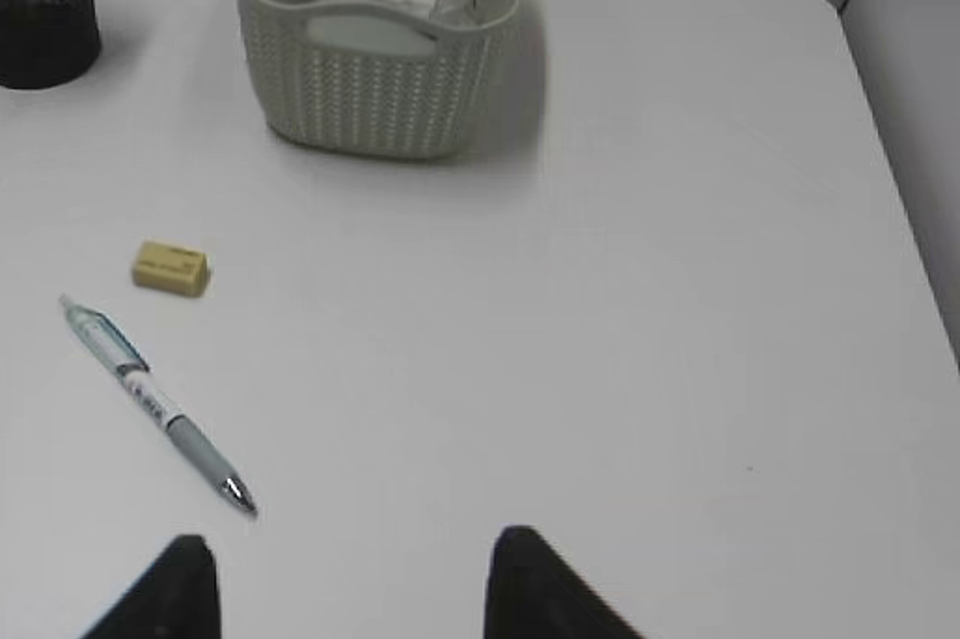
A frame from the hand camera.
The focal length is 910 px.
- How far in the gripper's pointing direction does the pen lie beyond the fingertips in metres? A rough figure will do.
- 0.26 metres.
- Need the left-right offset of the pen wrt the fingertips. In metres, please. A rough figure will do.
- Left: 0.08 metres.
